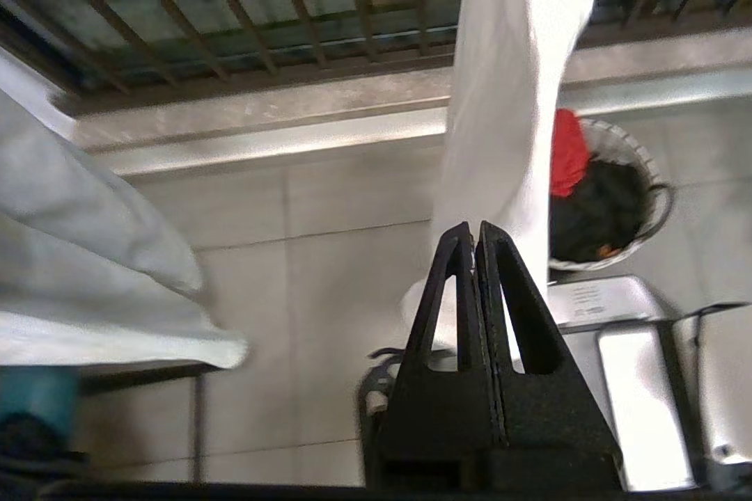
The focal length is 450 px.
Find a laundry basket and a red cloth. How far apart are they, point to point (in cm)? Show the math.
Laundry basket: pixel (642, 209), depth ≈ 97.1 cm
Red cloth: pixel (565, 152), depth ≈ 98.8 cm
Gap in the image plane ≈ 20.5 cm
Depth gap = 98.8 - 97.1 = 1.7 cm
Total distance = sqrt(gap in the image plane^2 + depth gap^2) = sqrt(20.5^2 + 1.7^2) = 20.6 cm
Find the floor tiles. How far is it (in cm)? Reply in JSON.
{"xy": [322, 279], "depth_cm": 132.9}
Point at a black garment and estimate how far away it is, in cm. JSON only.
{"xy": [600, 215], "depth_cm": 99.8}
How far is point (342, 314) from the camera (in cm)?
129.3
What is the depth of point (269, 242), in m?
1.370
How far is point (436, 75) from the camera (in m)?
1.186
